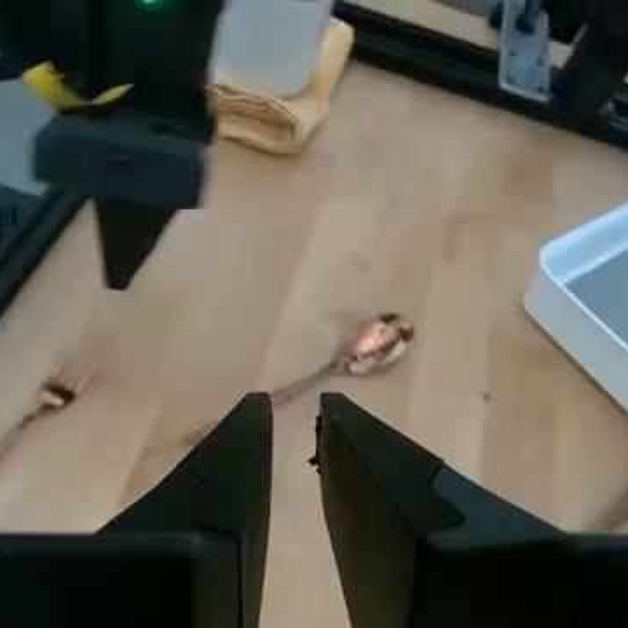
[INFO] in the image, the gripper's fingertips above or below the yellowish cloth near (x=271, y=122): Below.
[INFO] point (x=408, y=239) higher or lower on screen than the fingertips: Higher.
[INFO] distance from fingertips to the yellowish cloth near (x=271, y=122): 38.7 centimeters.
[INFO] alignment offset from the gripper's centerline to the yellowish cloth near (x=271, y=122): Right: 0.5 centimeters, then up: 4.9 centimeters.
